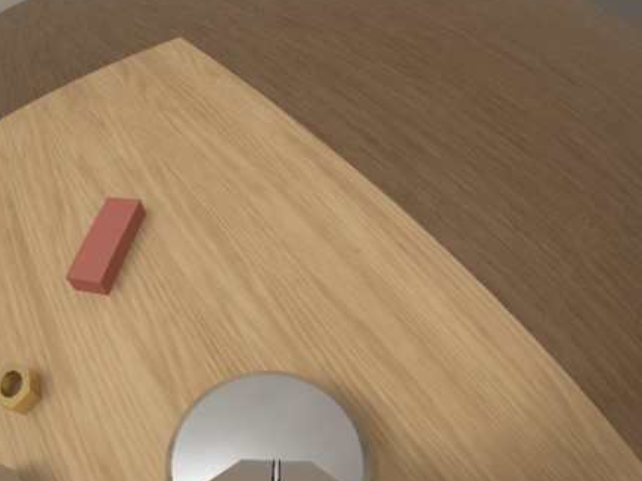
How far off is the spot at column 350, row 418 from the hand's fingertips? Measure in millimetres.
approx 68 mm
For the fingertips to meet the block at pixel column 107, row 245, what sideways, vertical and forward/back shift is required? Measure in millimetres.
Move the gripper 107 mm to the left, 70 mm up and 144 mm forward.
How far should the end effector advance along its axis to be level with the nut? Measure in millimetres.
The nut: 101 mm.
